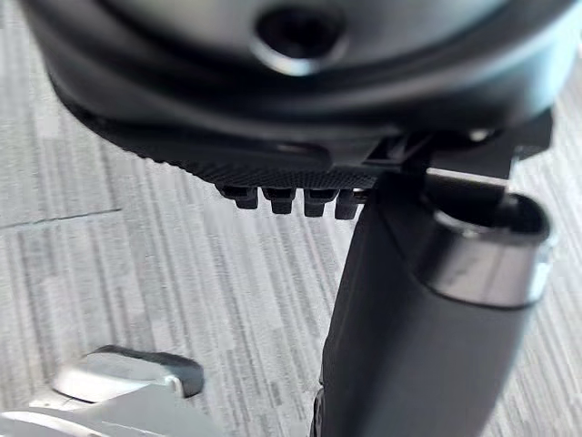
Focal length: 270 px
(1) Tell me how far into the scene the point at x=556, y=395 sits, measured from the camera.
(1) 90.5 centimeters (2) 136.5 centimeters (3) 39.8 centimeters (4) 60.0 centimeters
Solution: (1)
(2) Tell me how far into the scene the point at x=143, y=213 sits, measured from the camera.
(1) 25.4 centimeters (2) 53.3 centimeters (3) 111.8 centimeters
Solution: (2)
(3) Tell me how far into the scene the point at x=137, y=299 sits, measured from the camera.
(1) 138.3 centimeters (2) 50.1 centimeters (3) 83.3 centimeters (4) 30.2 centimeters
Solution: (2)
